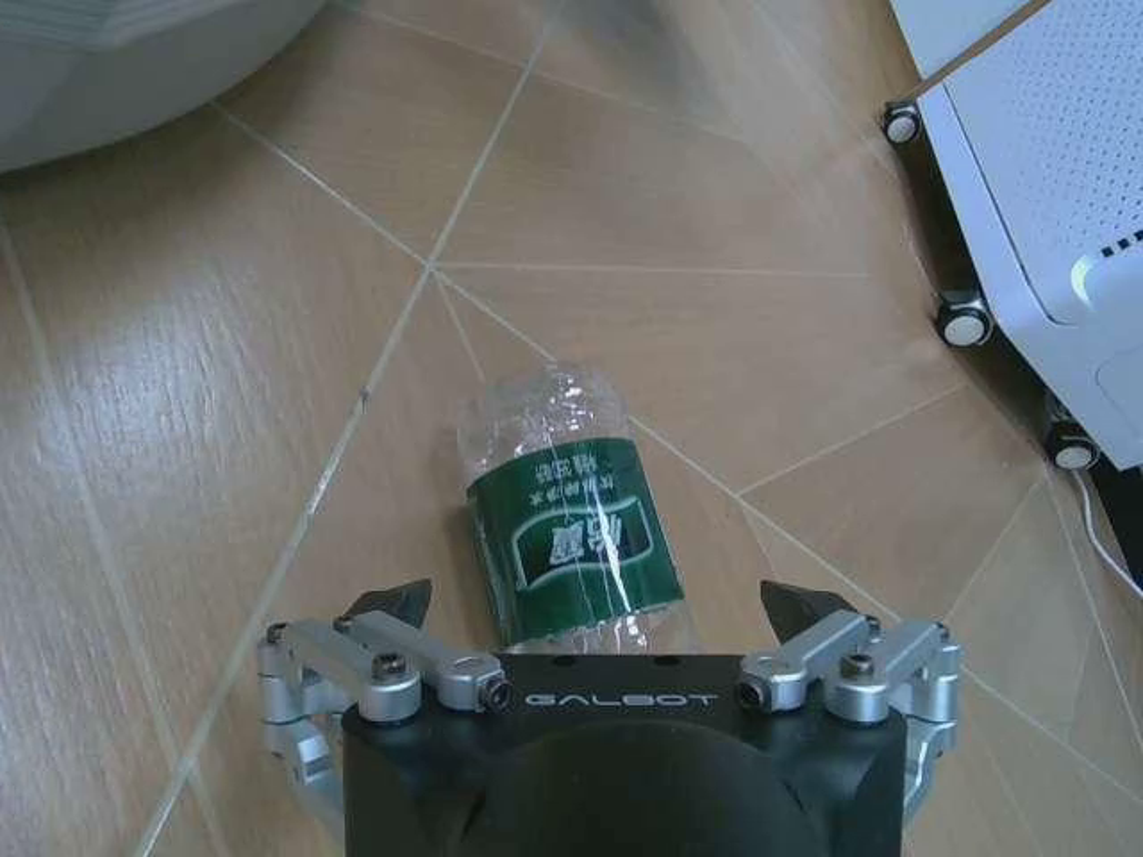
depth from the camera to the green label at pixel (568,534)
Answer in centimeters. 21.4 cm
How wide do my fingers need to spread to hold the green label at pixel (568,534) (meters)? 0.059 m
